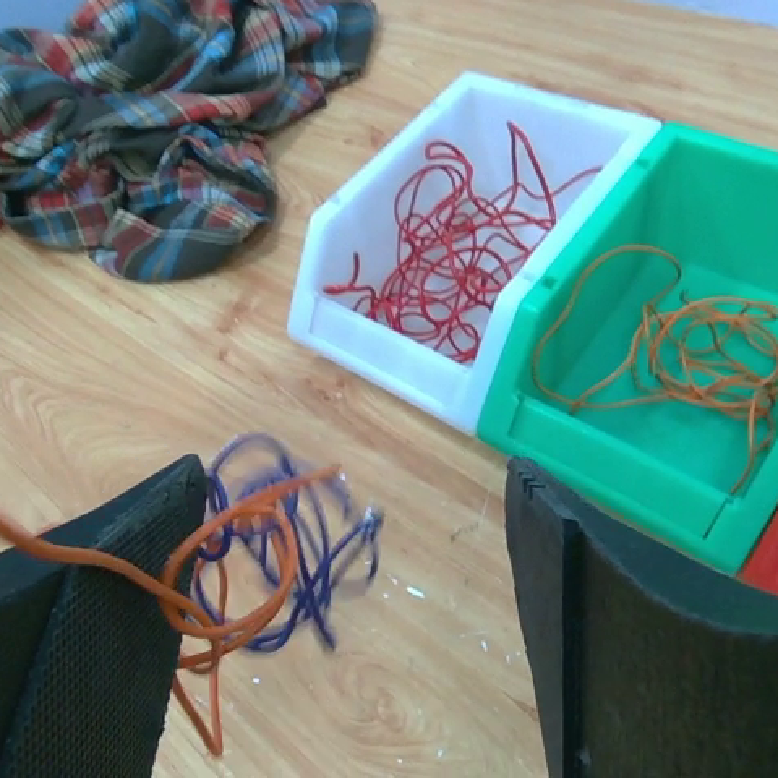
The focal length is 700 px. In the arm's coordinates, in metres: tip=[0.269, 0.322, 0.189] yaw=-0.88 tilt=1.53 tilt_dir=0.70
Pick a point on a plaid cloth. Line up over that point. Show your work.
Plaid cloth: pixel (78, 136)
Spot straight below the gripper: (438, 691)
Offset right in the image ≈ -0.219 m
Offset up in the image ≈ 0.338 m
Image right, in the arm's axes = (cos(yaw), sin(yaw)) = (cos(-0.88), sin(-0.88)) = (0.637, -0.771)
Image up, in the arm's axes = (-sin(yaw), cos(yaw)) = (0.771, 0.637)
Move = offset right * image right + offset up * image up = -0.219 * (0.637, -0.771) + 0.338 * (0.771, 0.637) = (0.121, 0.384) m
Target = tip + move = (0.269, 0.322) + (0.121, 0.384) = (0.390, 0.706) m
Distance to move = sqrt(0.121^2 + 0.384^2) = 0.403 m
Lined up already (within 0.02 m)? 0.403 >= 0.02, so no
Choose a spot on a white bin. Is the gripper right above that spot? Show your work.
White bin: pixel (584, 133)
Spot straight below the gripper: (438, 691)
Offset right in the image ≈ 0.096 m
Offset up in the image ≈ 0.256 m
Image right, in the arm's axes = (cos(yaw), sin(yaw)) = (cos(-0.88), sin(-0.88)) = (0.637, -0.771)
Image up, in the arm's axes = (-sin(yaw), cos(yaw)) = (0.771, 0.637)
Move = offset right * image right + offset up * image up = 0.096 * (0.637, -0.771) + 0.256 * (0.771, 0.637) = (0.259, 0.089) m
Target = tip + move = (0.269, 0.322) + (0.259, 0.089) = (0.528, 0.411) m
Distance to move = sqrt(0.259^2 + 0.089^2) = 0.274 m
Lined up (within 0.02 m)? 0.274 >= 0.02, so no
